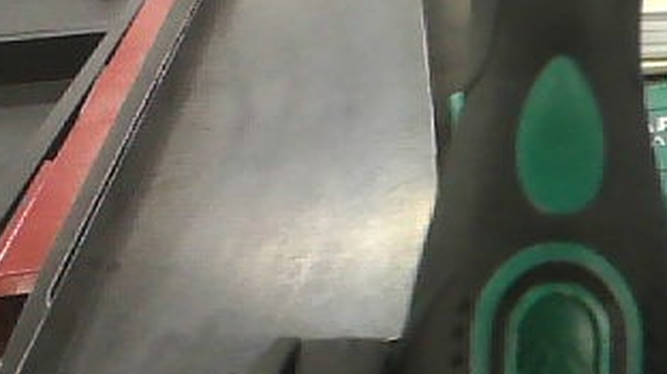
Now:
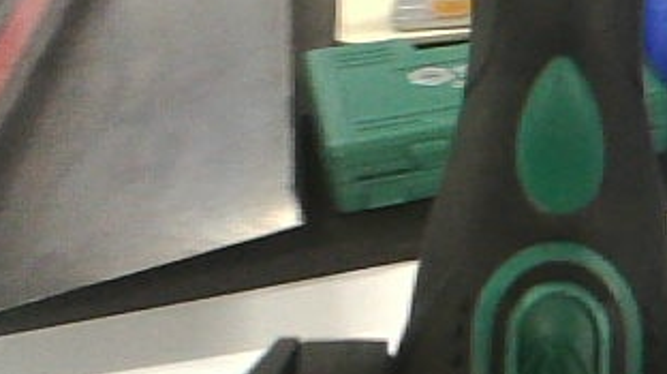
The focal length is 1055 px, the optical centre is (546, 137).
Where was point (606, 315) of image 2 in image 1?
moved
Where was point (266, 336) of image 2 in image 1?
out of view
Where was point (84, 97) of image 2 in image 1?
[206, 131]
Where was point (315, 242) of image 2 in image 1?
hidden
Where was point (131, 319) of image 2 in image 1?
out of view
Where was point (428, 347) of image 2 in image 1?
on the gripper
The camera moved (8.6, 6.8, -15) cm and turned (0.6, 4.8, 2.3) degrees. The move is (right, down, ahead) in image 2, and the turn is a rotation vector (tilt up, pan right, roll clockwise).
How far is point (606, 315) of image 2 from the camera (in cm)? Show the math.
Same point in image 1: it moved, so can't triangulate
Depth ≈ 10.2 cm
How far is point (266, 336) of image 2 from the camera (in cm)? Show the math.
Same point in image 1: out of view, so can't triangulate
Depth ≈ 89.4 cm
